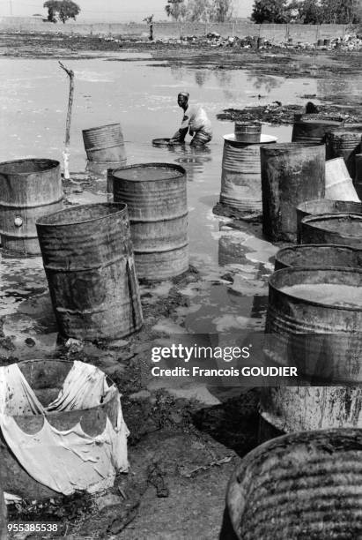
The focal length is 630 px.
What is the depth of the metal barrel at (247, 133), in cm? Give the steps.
Edges: (234, 132), (261, 132)
Real size ≈ 36.1 cm
Size in pixels = 261 − 234 = 27 px
Distance = focal length × real size / size in pixels = 630 × 36.1 / 27 = 842.3 cm
